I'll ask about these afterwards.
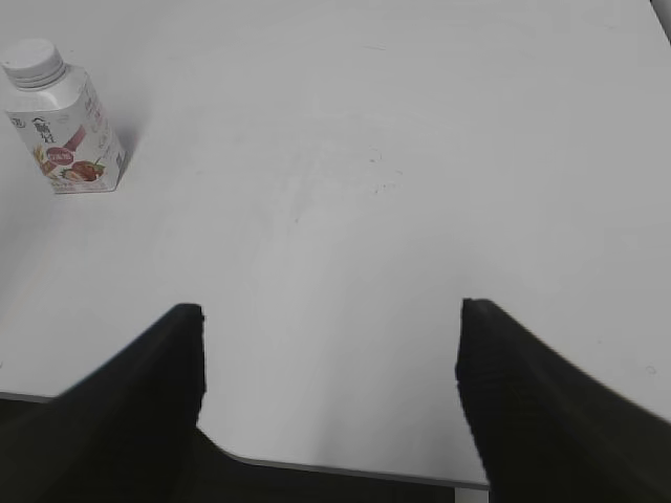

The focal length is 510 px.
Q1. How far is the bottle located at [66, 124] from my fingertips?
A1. 33.9 cm

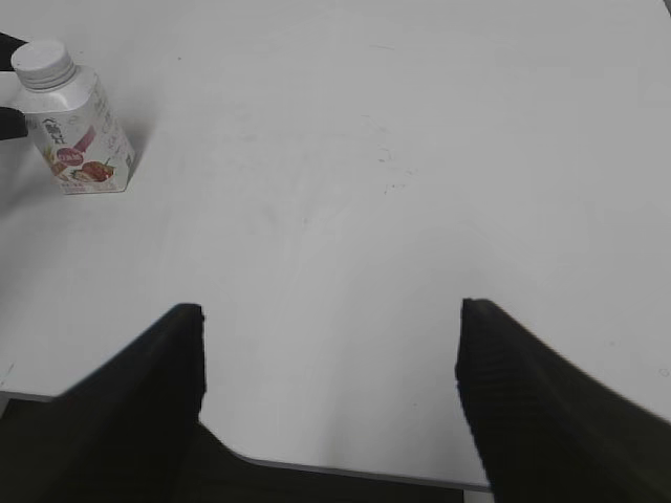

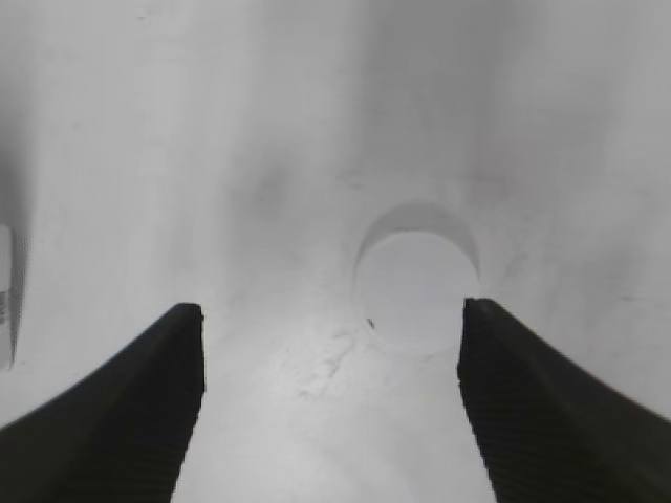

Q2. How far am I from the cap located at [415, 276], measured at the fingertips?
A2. 4.1 cm

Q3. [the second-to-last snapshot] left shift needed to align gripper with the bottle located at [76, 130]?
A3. yes

